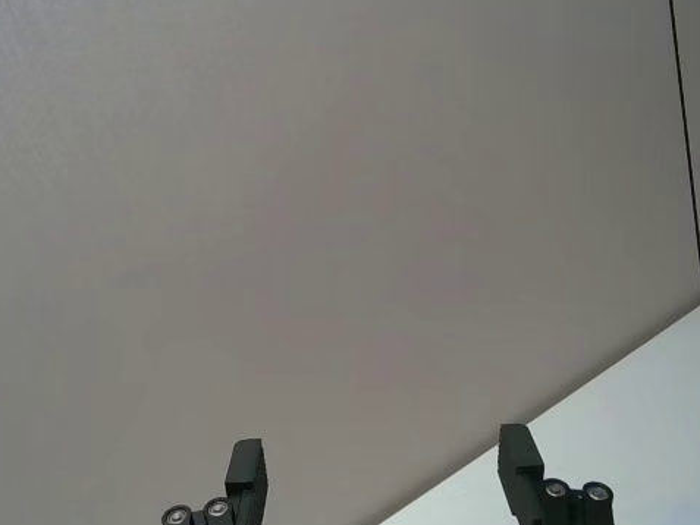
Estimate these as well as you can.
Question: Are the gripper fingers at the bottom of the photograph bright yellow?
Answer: No, they are black.

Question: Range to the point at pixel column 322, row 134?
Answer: About 0.321 m

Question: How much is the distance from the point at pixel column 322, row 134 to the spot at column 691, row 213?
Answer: About 0.404 m

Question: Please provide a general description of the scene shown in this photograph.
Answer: The view is dominated by a plain, greyish surface with a thin dark line near the right edge. A pale white surface meets it along a diagonal edge in the lower right. Two dark gripper fingers with visible screws extend into view from the bottom.

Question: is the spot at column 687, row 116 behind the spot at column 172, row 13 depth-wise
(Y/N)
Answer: Y

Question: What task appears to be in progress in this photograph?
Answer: No specific task is evident, as the open gripper is merely facing a plain surface and holds nothing.

